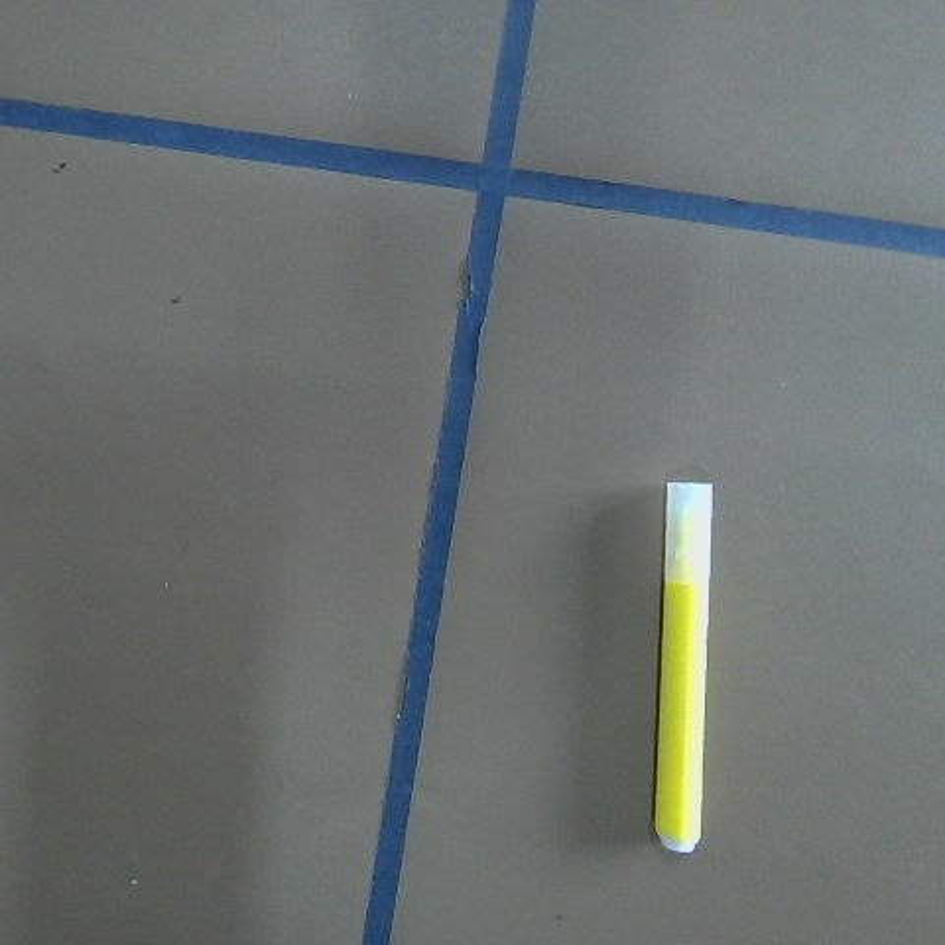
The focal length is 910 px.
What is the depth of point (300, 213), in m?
0.337
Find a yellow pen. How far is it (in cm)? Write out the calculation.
Pixel: (690, 501)
Edge pixels: (676, 851), (689, 483)
Span in the image = sqrt((689 - 676)^2 + (851 - 483)^2) = 368 px
Actual span: about 13.5 cm
Distance from the camera = focal length * actual span / span in the image = 910 * 13.5 / 368 = 33.4 cm
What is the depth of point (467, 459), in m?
0.338
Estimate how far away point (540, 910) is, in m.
0.342
